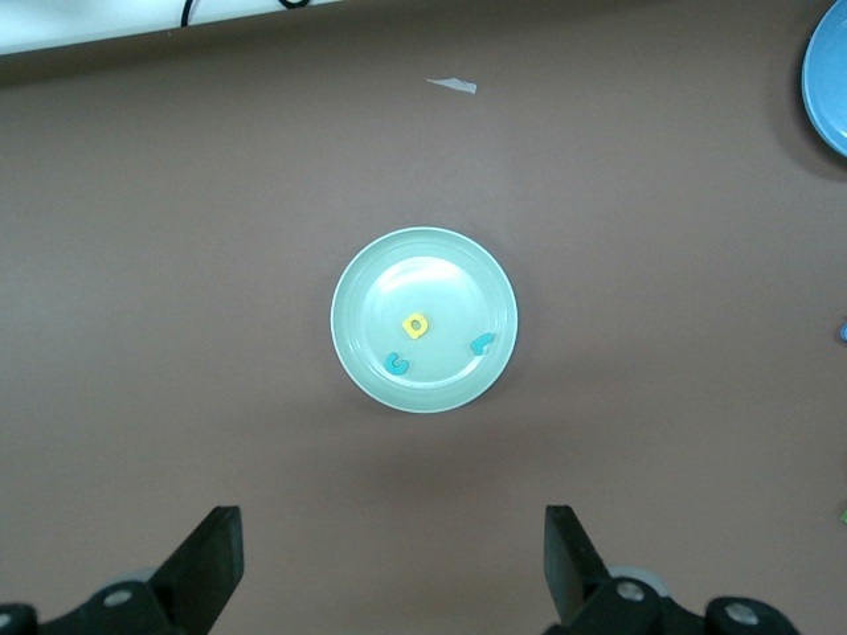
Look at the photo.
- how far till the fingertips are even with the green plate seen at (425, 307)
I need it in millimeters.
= 405
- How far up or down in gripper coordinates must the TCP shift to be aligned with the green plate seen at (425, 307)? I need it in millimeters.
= up: 44
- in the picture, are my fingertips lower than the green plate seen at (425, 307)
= yes
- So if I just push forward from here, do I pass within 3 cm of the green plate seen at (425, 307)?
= no
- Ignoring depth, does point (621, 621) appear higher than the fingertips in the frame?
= no
